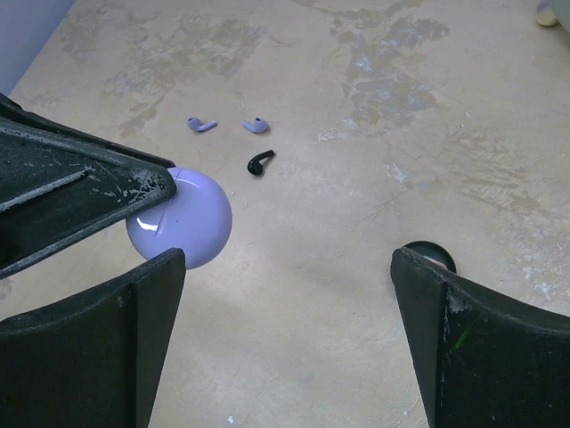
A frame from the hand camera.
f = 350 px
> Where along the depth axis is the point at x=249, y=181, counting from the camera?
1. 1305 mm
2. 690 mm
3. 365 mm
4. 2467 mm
3. 365 mm
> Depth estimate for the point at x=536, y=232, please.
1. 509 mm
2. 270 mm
2. 270 mm
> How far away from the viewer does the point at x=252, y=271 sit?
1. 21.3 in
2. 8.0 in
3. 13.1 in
3. 13.1 in
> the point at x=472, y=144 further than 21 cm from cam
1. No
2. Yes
2. Yes
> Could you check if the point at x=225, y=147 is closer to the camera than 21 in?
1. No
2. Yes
2. Yes
